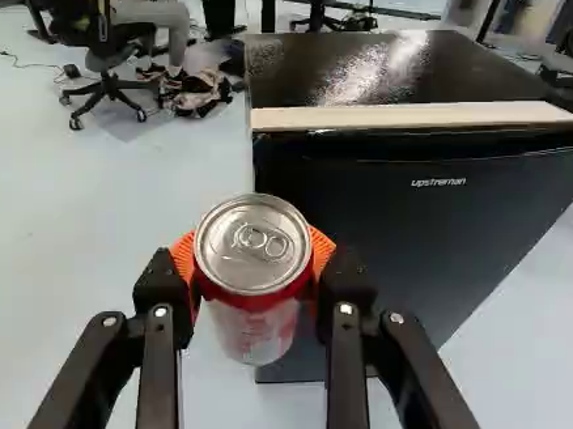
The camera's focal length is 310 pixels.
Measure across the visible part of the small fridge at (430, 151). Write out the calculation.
True size ≈ 57.3 cm
Endpoints: (296, 34), (535, 242)
Size in pixels = √((535 − 296)² + (242 − 34)²) = 317 px
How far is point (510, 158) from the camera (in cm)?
38.2
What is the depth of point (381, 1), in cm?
433.2
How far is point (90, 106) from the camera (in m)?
1.94
